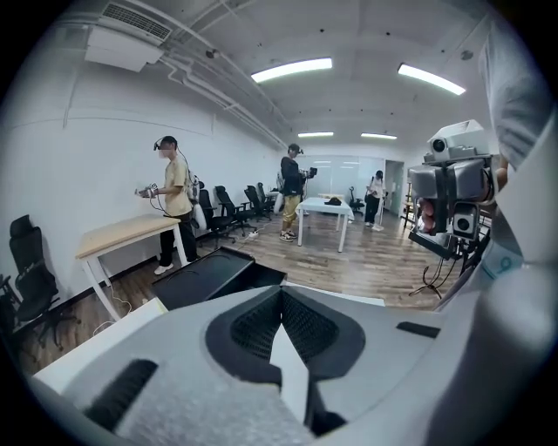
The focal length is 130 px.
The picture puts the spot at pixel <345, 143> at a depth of 4.67 metres.
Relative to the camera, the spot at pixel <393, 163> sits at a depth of 4.73 metres.
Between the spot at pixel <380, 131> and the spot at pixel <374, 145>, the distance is 0.64 metres.
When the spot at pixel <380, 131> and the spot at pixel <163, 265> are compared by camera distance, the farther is the spot at pixel <380, 131>.
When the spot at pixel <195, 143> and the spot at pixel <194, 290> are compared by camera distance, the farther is the spot at pixel <195, 143>.
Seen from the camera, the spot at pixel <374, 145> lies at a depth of 4.32 metres.
